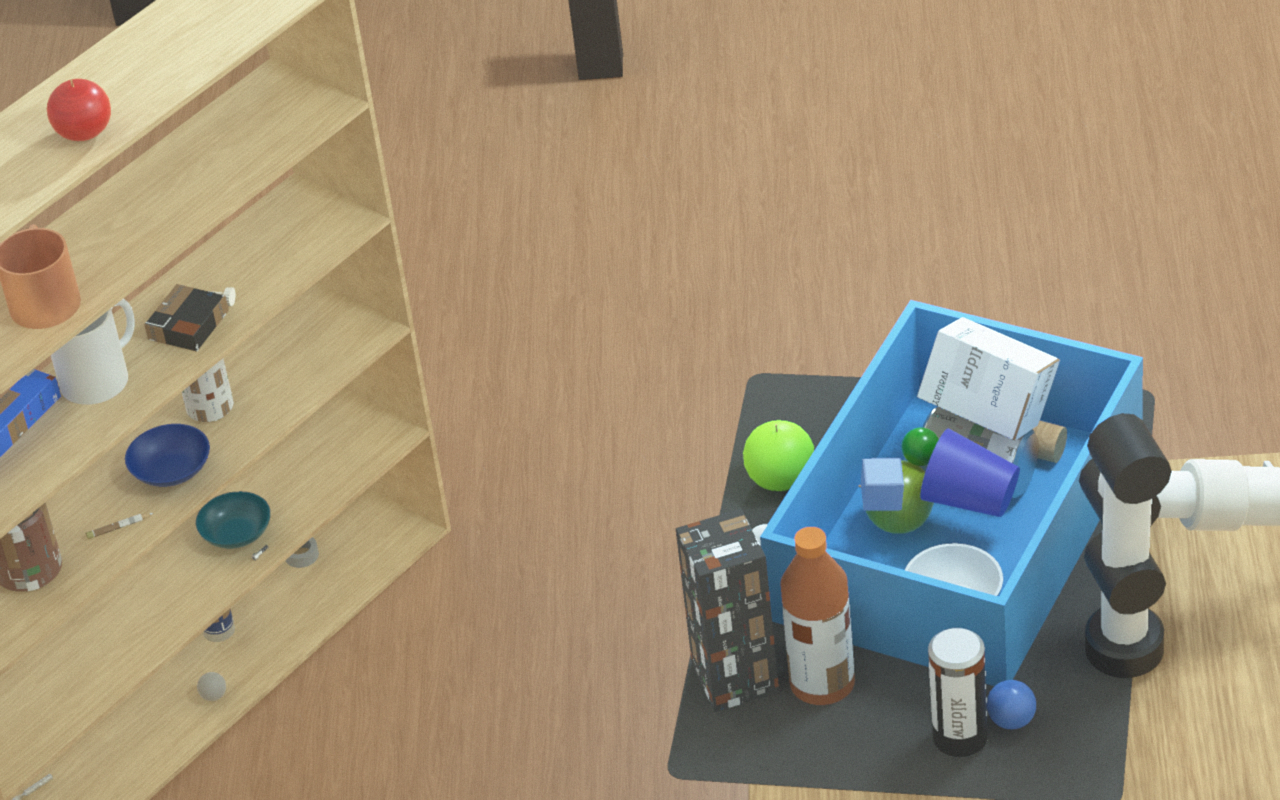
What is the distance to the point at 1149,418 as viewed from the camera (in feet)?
12.020

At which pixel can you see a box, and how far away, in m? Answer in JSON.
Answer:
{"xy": [728, 609], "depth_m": 3.324}

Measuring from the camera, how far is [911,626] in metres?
3.402

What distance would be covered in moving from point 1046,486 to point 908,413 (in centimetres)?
18.6

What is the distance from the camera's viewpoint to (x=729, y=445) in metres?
5.033

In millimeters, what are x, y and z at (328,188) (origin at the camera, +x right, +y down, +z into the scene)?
(-417, -283, 4612)

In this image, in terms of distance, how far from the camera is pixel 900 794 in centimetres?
331.3

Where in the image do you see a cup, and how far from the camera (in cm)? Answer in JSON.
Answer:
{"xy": [968, 476], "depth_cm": 346.6}

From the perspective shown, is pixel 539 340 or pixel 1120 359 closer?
pixel 1120 359

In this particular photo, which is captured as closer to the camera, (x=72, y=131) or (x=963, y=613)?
(x=963, y=613)

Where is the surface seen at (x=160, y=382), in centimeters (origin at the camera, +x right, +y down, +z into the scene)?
(-60.6, -2.2, 435.7)

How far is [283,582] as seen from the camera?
489.9 cm

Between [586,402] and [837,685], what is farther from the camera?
[586,402]

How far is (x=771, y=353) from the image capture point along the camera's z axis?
5.172 meters

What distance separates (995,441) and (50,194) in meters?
1.194

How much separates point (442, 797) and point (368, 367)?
0.633m

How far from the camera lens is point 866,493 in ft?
11.392

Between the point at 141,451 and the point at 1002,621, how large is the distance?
1.569 m

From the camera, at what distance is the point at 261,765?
4656 millimetres
